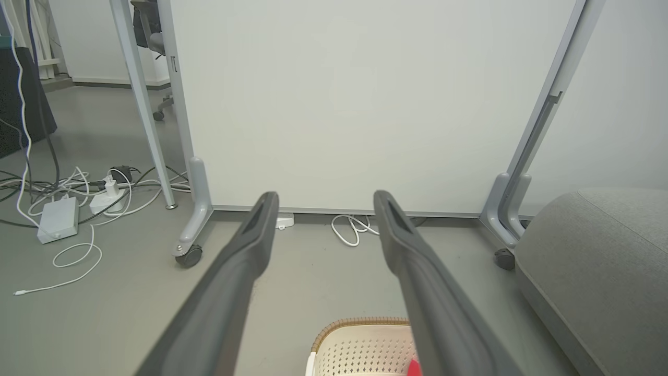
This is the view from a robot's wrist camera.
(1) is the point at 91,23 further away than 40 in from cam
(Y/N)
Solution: Y
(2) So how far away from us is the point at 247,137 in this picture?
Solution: 28.1 in
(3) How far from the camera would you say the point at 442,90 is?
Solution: 26.7 in
